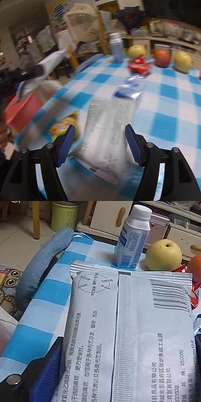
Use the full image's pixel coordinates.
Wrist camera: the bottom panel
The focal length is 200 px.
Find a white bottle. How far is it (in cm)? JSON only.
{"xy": [133, 237], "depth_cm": 39.1}
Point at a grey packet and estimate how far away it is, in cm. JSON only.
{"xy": [126, 350], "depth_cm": 9.8}
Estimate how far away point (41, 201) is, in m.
1.348
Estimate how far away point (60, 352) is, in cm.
9.8
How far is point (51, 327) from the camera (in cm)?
25.4
